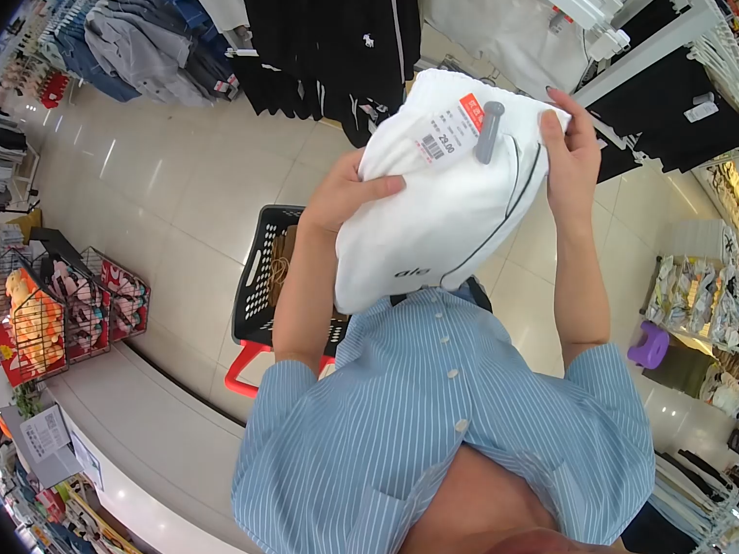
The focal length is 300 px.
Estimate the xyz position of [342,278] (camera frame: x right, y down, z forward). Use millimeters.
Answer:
(-34, 2, 366)

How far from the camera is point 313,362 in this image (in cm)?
41.2

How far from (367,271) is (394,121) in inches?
6.91

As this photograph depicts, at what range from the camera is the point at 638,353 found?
4.535 ft

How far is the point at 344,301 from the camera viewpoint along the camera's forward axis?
0.402m

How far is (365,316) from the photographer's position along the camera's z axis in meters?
0.558

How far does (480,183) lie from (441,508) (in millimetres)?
270

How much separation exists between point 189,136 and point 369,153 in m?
1.675

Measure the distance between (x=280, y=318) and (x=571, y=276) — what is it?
368mm

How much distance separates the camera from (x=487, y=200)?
0.269 metres

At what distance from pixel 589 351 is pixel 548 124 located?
0.946 feet

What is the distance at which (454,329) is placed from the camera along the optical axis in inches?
15.01

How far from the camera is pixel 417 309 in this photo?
489 millimetres

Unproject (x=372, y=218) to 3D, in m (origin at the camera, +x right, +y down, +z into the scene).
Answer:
(0.002, -0.060, 0.302)

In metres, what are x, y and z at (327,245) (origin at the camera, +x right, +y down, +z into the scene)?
(-0.049, -0.035, 0.341)

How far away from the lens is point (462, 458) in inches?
7.01

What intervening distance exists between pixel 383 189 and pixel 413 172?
0.112ft

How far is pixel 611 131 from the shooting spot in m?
0.481
